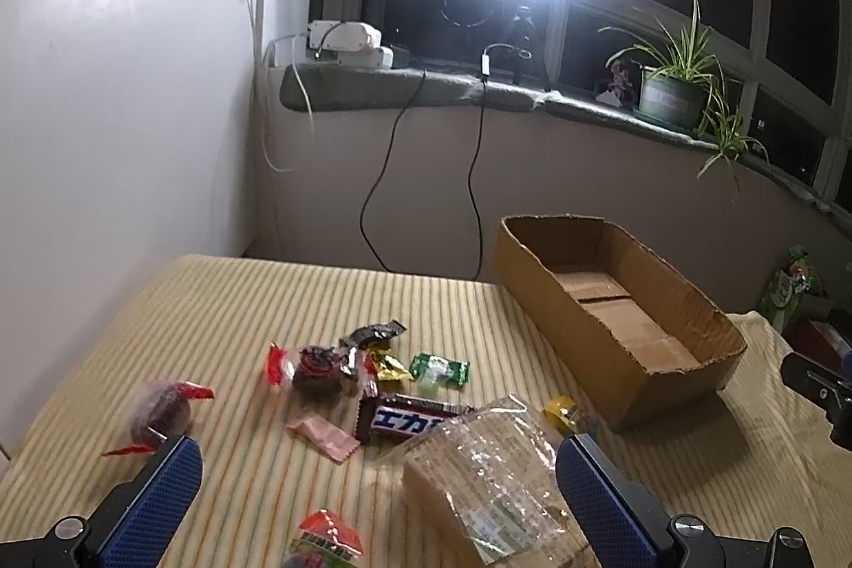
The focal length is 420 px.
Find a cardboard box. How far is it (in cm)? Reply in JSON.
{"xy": [637, 333], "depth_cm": 37.8}
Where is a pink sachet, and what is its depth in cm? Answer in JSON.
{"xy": [336, 442], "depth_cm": 26.1}
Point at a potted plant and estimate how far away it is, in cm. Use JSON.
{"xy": [680, 82], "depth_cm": 54.7}
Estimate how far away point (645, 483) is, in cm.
23.8
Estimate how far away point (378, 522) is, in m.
0.21
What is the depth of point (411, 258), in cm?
75.1
